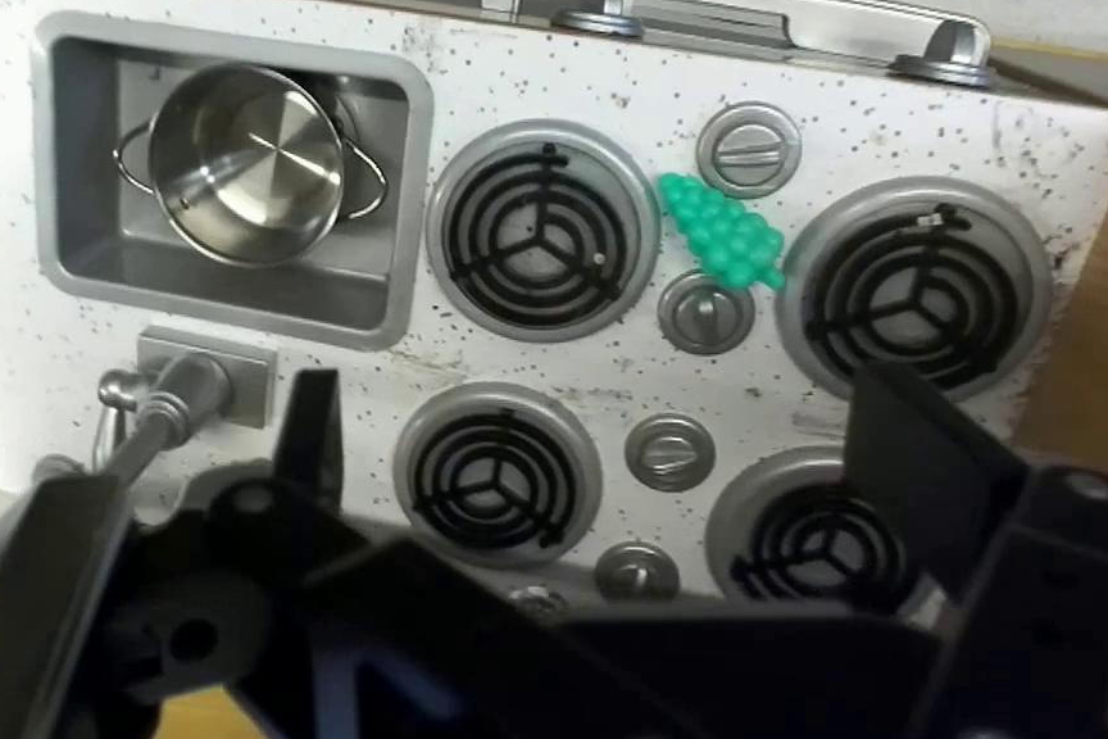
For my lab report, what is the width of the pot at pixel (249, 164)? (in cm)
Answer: 13 cm
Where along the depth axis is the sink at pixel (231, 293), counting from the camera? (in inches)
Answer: 24 in
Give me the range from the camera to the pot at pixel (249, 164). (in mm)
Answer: 594 mm
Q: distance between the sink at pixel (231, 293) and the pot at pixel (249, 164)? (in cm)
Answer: 9 cm
